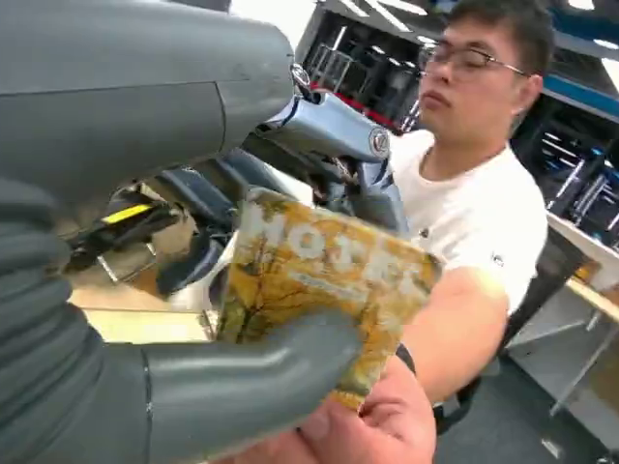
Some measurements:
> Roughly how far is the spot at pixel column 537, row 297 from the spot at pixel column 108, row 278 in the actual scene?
roughly 92.3 cm
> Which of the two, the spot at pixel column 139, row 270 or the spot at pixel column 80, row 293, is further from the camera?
the spot at pixel column 139, row 270
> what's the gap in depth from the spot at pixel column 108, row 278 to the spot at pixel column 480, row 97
roughly 12.1 cm
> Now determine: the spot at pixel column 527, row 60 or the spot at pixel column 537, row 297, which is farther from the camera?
the spot at pixel column 537, row 297
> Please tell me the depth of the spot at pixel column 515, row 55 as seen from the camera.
roughly 56.7 cm
